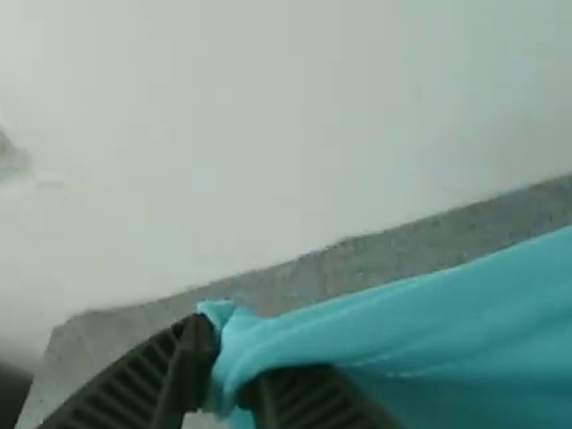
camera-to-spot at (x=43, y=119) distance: 52.4cm
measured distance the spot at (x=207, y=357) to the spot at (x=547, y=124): 49.5cm
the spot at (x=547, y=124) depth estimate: 53.7cm
